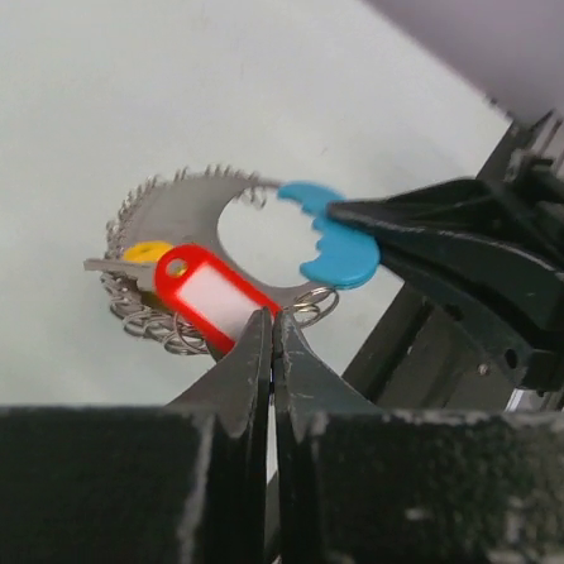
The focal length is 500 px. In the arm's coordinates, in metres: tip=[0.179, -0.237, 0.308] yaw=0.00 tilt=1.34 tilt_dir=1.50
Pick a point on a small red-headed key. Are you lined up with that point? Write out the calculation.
Small red-headed key: at (199, 286)
Spot straight below the gripper: (175, 435)
Offset right in the image ≈ -0.022 m (measured parallel to the ground, though from here the point appears right of the landing spot)
Offset up in the image ≈ 0.012 m
Image right, in the arm's axes = (cos(yaw), sin(yaw)) = (cos(0.00), sin(0.00)) = (1.000, 0.000)
Image up, in the arm's axes = (-sin(yaw), cos(yaw)) = (0.000, 1.000)
Move = offset right * image right + offset up * image up = -0.022 * (1.000, 0.000) + 0.012 * (0.000, 1.000) = (-0.022, 0.012) m
Target = tip + move = (0.179, -0.237) + (-0.022, 0.012) = (0.157, -0.225) m
Length of the move = sqrt((-0.022)^2 + 0.012^2) = 0.025 m
Lined up (within 0.02 m)? 0.025 >= 0.02, so no
